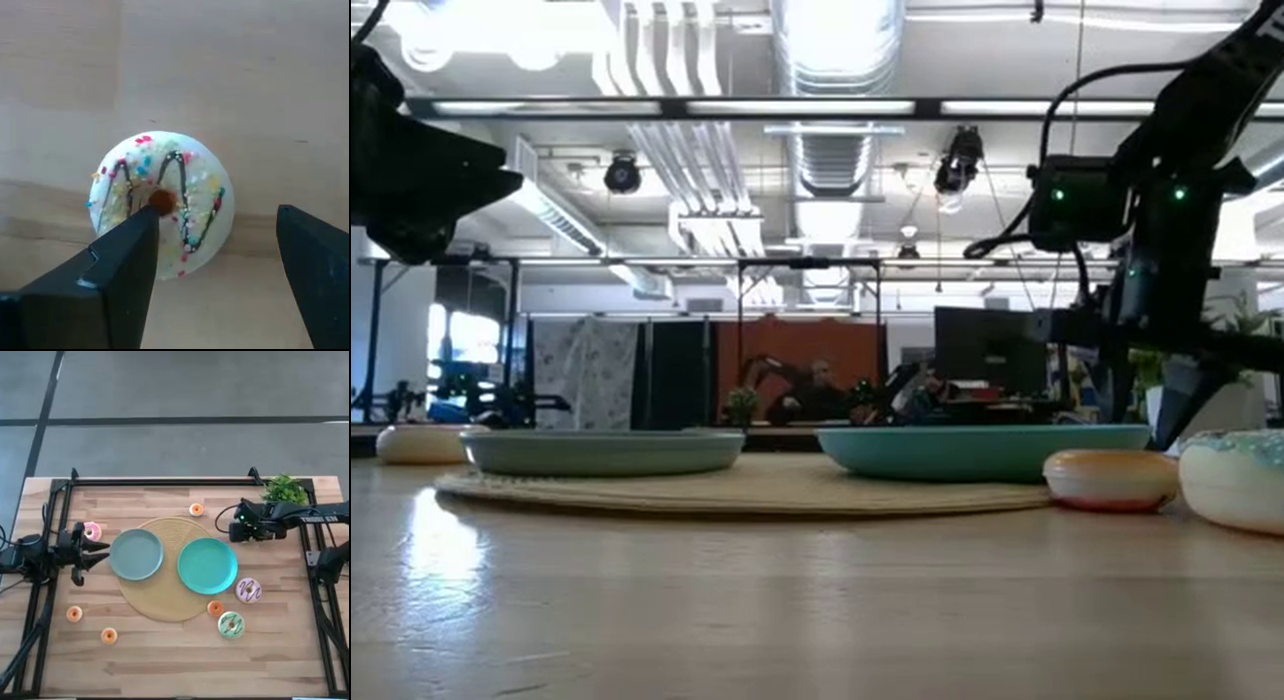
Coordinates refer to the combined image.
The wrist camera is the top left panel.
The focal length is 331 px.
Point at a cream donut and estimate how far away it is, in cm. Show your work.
Location: (161, 201)
Edges: (105, 157), (223, 241)
Apparent span = sqrt((223 - 105)^2 + (241 - 157)^2) = 145 px
True span ≈ 5.1 cm
Depth = focal length * true span / apparent span = 331 * 5.1 / 145 = 11.6 cm
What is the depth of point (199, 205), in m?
0.114
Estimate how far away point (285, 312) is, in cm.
12.2
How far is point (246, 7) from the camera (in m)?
0.113
